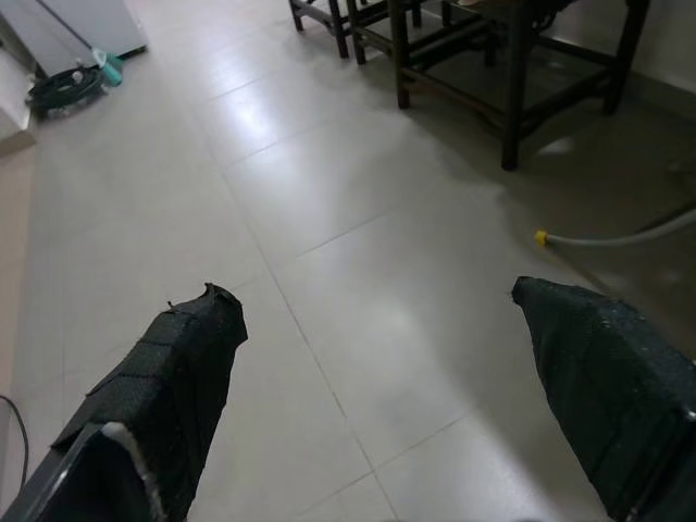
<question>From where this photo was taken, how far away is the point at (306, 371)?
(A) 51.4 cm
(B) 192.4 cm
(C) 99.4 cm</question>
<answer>C</answer>
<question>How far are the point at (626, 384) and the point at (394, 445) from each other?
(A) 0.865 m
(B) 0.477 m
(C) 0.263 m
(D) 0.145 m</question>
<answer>A</answer>
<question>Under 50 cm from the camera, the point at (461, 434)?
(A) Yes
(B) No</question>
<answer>B</answer>
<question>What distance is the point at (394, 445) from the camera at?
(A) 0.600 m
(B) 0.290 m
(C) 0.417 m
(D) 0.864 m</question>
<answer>D</answer>
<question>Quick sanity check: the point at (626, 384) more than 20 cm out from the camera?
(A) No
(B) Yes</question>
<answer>A</answer>
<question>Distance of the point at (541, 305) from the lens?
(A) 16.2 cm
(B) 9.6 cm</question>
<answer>B</answer>
